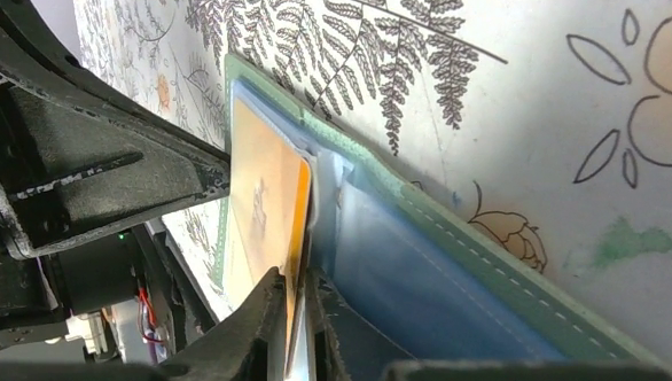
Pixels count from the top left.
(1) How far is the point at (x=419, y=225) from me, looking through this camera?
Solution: The point at (x=419, y=225) sits about 10.7 centimetres away.
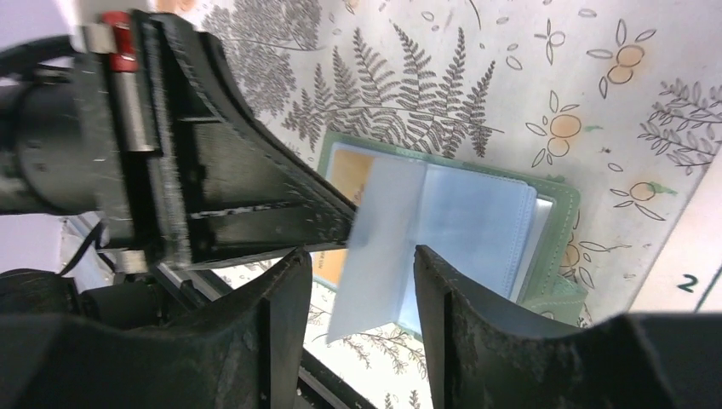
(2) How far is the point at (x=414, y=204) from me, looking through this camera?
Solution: The point at (x=414, y=204) sits about 20.3 centimetres away.
